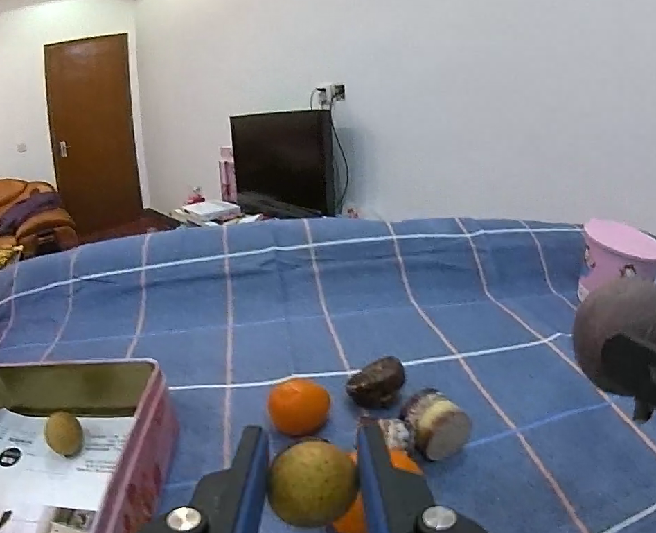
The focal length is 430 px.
In camera coordinates, the spot at column 383, row 409 has a depth of 26 cm.
In camera coordinates, the spot at column 217, row 157 has a depth of 271 cm.
In camera coordinates, the spot at column 470, row 346 has a depth of 33 cm.
In camera coordinates, the spot at column 281, row 150 has a depth of 185 cm.
In camera coordinates, the spot at column 393, row 292 has a depth of 42 cm.
In camera coordinates, the spot at column 485, row 303 has a depth of 41 cm.
Taking depth into account, the spot at column 383, row 409 and the spot at column 384, row 499 are 19 cm apart.
The spot at column 384, row 499 is at a depth of 8 cm.
